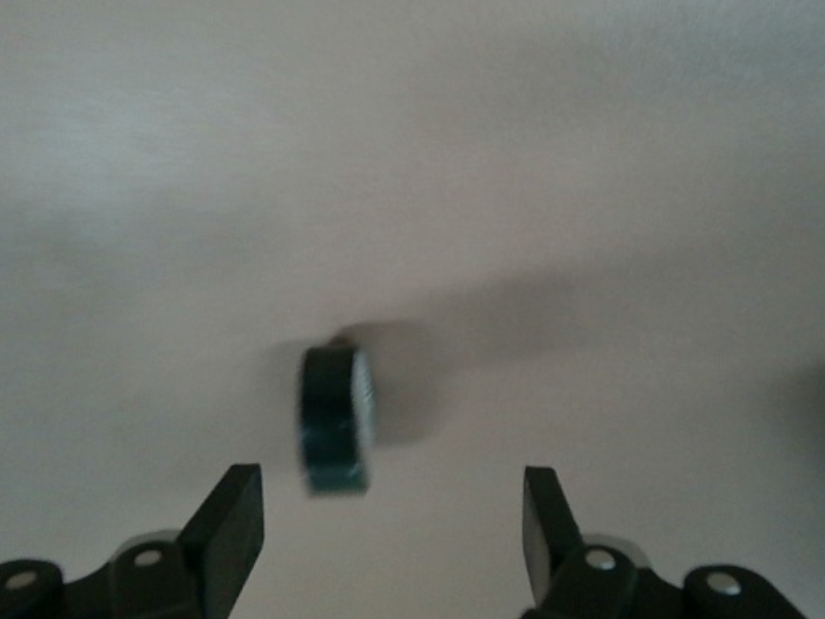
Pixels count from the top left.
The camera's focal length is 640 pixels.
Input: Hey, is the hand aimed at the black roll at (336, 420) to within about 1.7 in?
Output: yep
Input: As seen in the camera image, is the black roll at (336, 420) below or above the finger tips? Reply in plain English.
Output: The black roll at (336, 420) appears above the finger tips in the camera image.
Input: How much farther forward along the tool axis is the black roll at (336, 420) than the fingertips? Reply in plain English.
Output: For the fingertips to be even with the black roll at (336, 420), the arm must advance 1.5 in.
